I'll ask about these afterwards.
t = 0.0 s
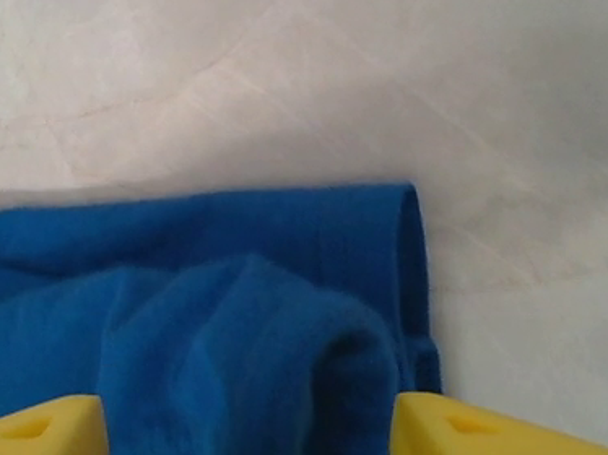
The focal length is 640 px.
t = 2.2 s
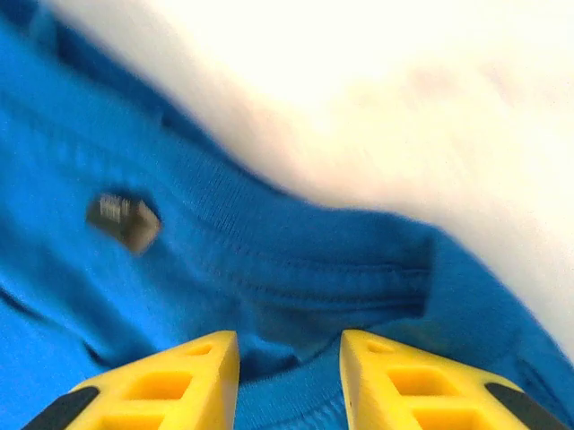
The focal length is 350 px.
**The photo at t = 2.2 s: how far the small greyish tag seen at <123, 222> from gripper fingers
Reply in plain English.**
My estimate: 6.1 cm.

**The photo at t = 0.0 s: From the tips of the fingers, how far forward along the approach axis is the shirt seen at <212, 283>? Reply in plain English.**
Roughly 5.4 cm ahead of the tips.

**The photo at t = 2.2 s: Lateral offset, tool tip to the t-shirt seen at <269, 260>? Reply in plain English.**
Close to 0.5 cm to the left.

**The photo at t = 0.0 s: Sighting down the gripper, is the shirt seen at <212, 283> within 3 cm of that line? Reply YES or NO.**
YES

